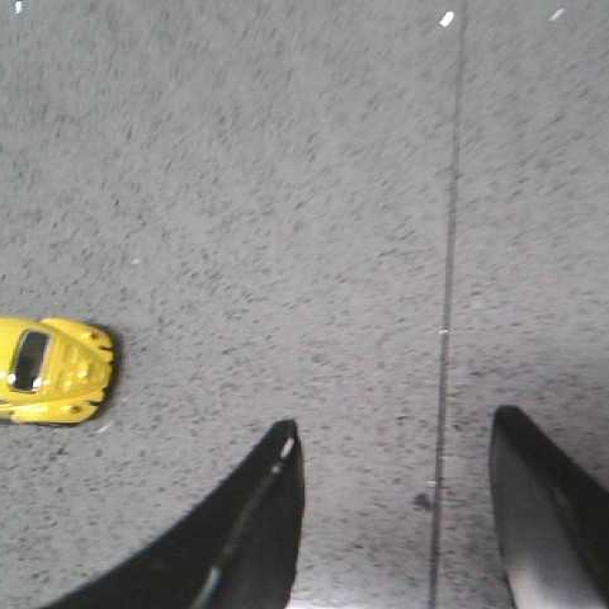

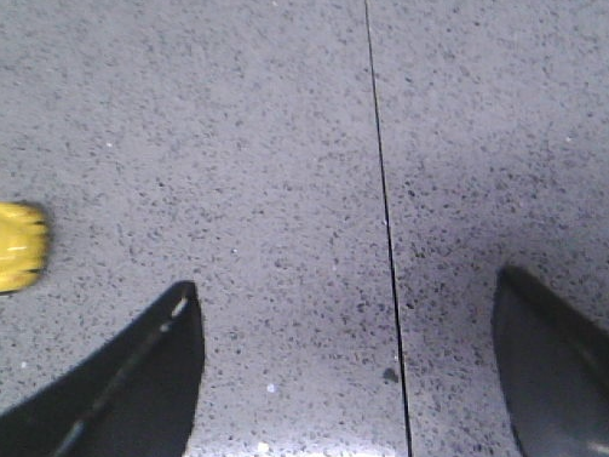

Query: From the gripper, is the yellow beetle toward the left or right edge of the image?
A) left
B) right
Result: A) left
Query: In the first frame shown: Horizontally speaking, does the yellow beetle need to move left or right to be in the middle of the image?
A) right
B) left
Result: A) right
